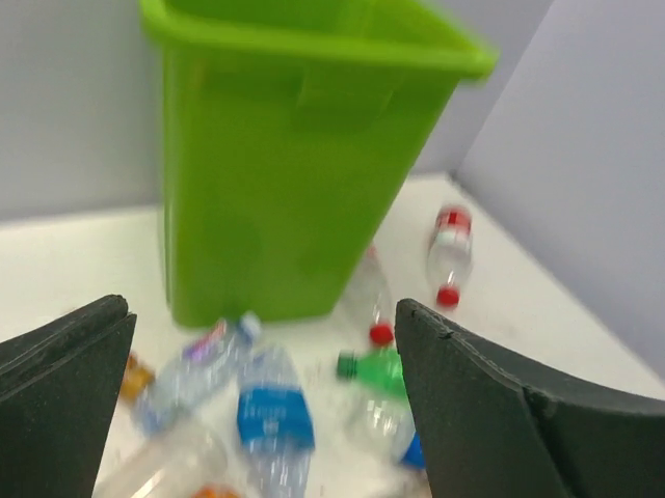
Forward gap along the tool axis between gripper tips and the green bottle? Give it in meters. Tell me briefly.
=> 0.157 m from the fingertips.
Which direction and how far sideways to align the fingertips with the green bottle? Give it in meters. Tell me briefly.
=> Close to 0.123 m right.
